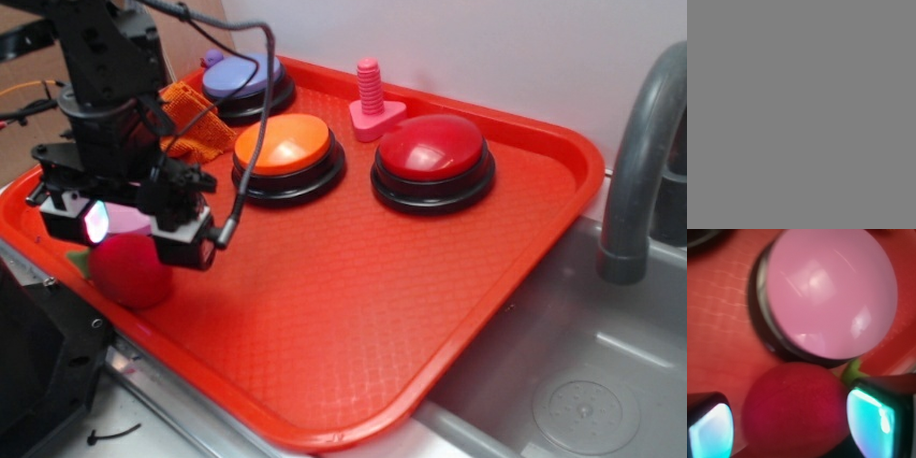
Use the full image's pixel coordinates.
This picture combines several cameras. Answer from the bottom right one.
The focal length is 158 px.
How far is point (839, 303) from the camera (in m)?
0.074
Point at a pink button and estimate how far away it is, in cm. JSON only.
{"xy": [831, 291], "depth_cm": 7.3}
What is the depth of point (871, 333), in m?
0.079
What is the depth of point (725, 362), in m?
0.094
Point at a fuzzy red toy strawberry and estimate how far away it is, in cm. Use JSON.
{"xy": [793, 408], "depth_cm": 6.3}
